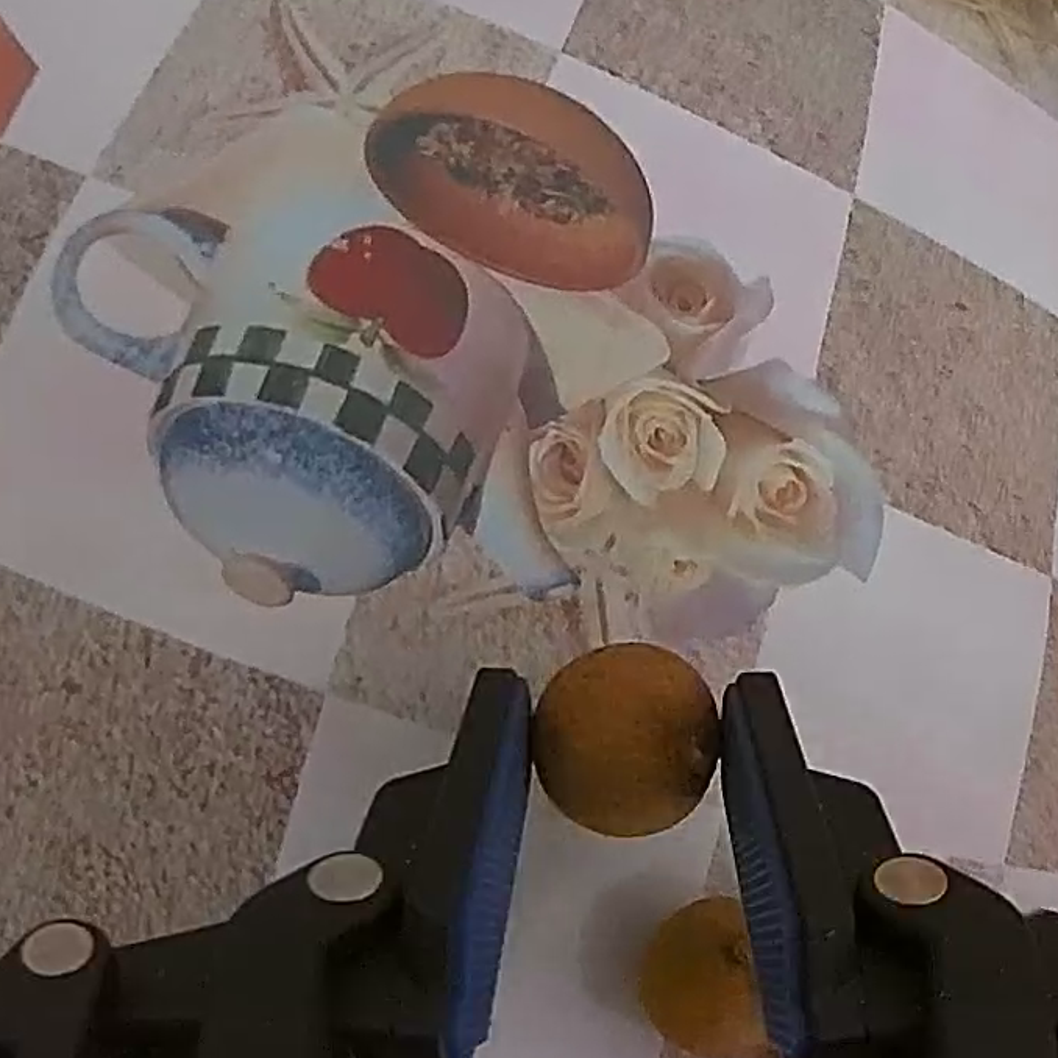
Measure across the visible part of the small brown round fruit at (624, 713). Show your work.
Real size: about 2.6 cm
Edge pixels: (624, 643), (624, 837)
Apparent size = 837 - 643 = 194 px
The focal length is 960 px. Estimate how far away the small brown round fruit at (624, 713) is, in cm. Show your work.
Distance = focal length * real size / apparent size = 960 * 2.6 / 194 = 12.9 cm
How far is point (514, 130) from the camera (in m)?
0.166
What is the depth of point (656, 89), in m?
0.180
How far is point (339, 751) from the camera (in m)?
0.129
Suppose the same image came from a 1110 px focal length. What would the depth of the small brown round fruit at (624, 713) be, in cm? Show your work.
Distance = focal length * real size / apparent size = 1110 * 2.6 / 194 = 14.9 cm
